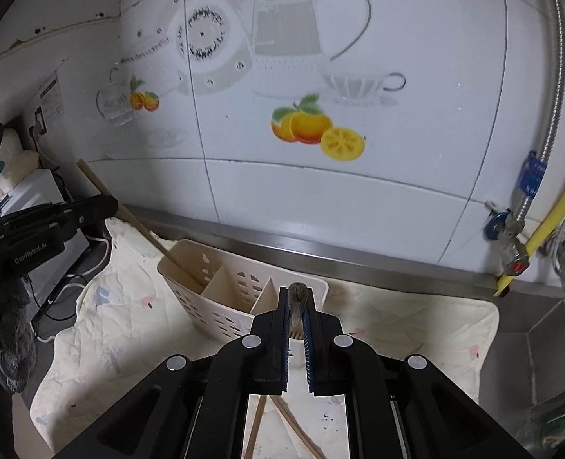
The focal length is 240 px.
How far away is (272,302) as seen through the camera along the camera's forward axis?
0.942ft

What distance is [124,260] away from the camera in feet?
1.439

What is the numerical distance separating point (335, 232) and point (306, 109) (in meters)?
0.160

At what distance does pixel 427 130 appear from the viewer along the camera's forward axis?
18.9 cm

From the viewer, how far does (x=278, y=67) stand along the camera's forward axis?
199 millimetres

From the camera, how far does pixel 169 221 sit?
1.269 ft

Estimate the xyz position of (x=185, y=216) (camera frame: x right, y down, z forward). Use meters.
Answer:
(-0.166, -0.023, 0.393)

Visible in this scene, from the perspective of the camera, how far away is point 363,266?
0.299 m

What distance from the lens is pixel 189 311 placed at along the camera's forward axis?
301 mm

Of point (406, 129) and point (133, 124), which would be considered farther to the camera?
point (133, 124)

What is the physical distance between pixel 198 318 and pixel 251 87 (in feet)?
0.974

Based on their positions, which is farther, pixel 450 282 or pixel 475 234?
pixel 450 282

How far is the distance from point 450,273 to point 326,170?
0.223 metres

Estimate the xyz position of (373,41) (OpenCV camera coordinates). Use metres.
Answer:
(0.078, -0.167, 0.154)

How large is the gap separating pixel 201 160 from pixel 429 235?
31.2 cm

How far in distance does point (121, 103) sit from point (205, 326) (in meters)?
0.364

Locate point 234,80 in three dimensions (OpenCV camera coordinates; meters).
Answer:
(-0.052, -0.159, 0.220)

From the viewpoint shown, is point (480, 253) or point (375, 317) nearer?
point (480, 253)

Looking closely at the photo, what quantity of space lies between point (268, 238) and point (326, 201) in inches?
4.08

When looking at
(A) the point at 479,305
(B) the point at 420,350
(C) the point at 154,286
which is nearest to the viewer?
(A) the point at 479,305

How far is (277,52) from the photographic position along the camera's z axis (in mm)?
188

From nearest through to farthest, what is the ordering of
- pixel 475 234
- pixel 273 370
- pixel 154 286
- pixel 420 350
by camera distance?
pixel 273 370, pixel 475 234, pixel 420 350, pixel 154 286

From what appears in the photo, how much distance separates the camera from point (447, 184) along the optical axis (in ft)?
0.701
